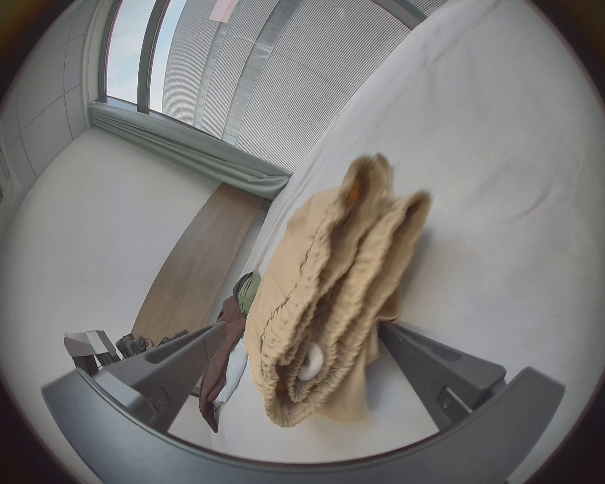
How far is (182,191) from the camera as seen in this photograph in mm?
1084

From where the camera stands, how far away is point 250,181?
1160 mm

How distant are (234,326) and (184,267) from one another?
68.2 cm

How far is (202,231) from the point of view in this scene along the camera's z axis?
100.6 centimetres

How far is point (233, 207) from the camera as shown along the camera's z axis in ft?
3.906

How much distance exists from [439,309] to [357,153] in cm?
27.5

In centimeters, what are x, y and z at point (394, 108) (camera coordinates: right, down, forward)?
(15.3, -21.9, 19.7)

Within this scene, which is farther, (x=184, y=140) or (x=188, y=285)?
(x=184, y=140)

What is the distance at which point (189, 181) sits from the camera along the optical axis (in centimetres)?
114.5

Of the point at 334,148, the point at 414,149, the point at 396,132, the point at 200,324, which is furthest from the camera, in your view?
the point at 200,324

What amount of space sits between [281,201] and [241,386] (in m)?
0.780

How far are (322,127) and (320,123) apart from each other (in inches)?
1.01

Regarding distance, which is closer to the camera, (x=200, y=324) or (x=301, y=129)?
(x=200, y=324)

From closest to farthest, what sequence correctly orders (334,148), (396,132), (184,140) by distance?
(396,132) < (334,148) < (184,140)

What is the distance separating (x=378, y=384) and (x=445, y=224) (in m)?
0.107

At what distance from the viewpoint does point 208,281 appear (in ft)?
2.924

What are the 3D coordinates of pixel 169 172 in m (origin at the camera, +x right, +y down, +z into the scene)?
(-1.122, -0.593, 1.082)

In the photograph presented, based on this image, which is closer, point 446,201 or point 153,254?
point 446,201

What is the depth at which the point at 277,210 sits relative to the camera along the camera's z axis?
2.645 ft

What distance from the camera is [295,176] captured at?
0.953 meters

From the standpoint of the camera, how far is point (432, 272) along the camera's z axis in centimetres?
8.0

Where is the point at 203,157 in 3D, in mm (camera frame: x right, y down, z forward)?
(-739, -641, 1037)

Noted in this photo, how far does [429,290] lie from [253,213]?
1.289 meters
